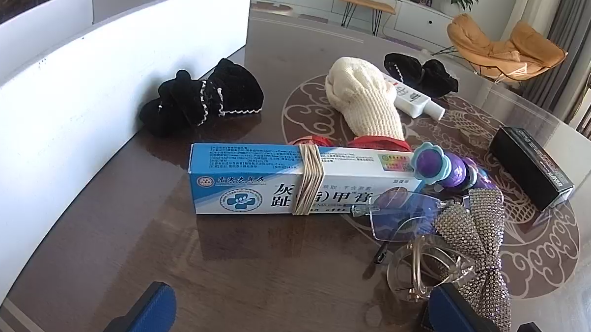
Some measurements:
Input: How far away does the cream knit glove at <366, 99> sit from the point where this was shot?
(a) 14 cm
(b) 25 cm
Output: (b) 25 cm
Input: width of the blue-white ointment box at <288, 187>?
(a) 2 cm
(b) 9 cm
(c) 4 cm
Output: (c) 4 cm
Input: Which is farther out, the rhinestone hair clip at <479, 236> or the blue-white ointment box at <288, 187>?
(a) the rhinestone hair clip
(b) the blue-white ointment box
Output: (b) the blue-white ointment box
